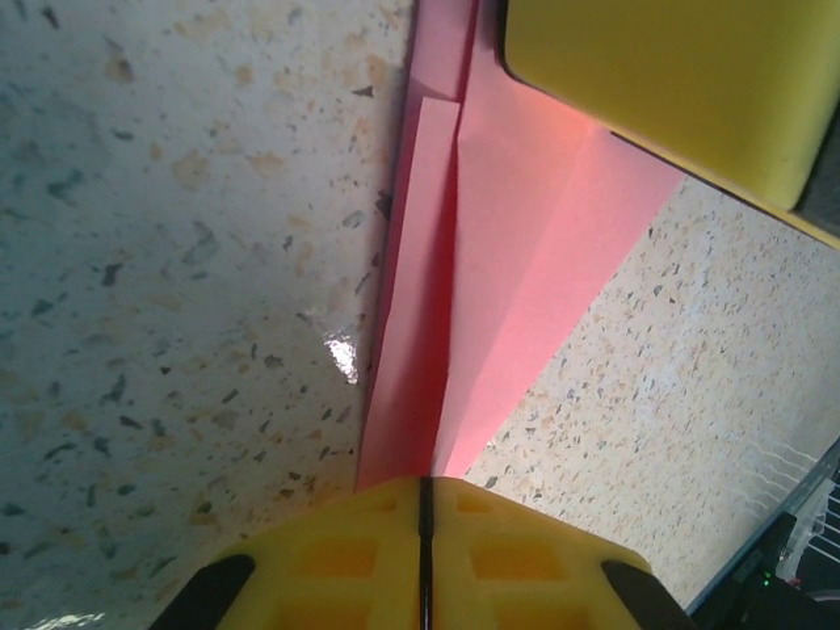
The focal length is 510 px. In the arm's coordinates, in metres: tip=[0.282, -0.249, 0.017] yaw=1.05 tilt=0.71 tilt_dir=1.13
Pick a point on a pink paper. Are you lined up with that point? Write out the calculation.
Pink paper: pixel (524, 263)
Where the gripper would land if it went straight down: (402, 481)
Error right in the picture ≈ 0.030 m
Error up in the picture ≈ 0.038 m
Picture right, in the arm's axes = (cos(yaw), sin(yaw)) = (cos(1.05), sin(1.05)) = (0.498, 0.867)
Picture up, in the arm's axes = (-sin(yaw), cos(yaw)) = (-0.867, 0.498)
Move = error right × picture right + error up × picture up = 0.030 × (0.498, 0.867) + 0.038 × (-0.867, 0.498) = (-0.018, 0.045) m
Target = tip + move = (0.282, -0.249) + (-0.018, 0.045) = (0.264, -0.204) m
Distance to move = √((-0.018)² + 0.045²) = 0.048 m
Lined up (within 0.02 m)? 0.048 ≥ 0.02, so no
